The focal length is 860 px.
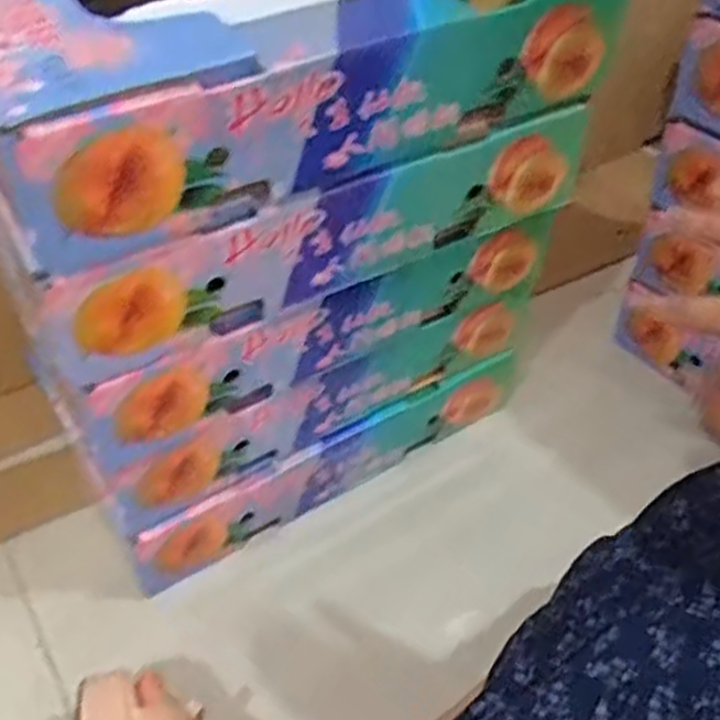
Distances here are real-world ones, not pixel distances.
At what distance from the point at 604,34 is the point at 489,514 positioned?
1.583 ft

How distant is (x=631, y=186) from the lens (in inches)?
46.64

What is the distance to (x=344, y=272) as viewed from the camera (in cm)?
58.6

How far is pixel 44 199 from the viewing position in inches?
16.29

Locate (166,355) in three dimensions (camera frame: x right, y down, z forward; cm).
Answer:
(-12.3, -0.3, 54.9)

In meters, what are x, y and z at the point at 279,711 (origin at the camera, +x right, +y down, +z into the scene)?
(-0.062, 0.271, 0.672)

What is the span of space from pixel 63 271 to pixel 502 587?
0.594 m

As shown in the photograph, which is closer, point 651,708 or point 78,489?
point 651,708

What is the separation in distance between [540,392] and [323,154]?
0.512 m

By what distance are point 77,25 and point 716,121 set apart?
0.529 metres

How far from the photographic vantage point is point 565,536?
0.861 metres

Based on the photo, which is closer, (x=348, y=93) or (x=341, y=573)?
(x=348, y=93)

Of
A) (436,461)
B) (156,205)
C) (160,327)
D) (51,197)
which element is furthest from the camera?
(436,461)

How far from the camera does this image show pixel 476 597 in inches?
34.95

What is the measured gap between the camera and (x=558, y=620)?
1.832ft

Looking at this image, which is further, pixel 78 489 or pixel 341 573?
pixel 341 573

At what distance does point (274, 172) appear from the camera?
0.485 m

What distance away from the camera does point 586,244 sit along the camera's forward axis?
116.4 cm

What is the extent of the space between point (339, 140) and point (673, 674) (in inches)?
13.44

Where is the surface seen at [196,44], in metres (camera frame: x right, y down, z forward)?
(-0.085, -0.164, 0.443)

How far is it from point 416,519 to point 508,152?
41.9 cm

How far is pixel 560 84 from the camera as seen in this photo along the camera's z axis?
0.566 metres

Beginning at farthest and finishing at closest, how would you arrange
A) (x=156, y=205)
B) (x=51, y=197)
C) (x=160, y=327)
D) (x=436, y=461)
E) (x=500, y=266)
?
(x=436, y=461) > (x=500, y=266) > (x=160, y=327) > (x=156, y=205) > (x=51, y=197)
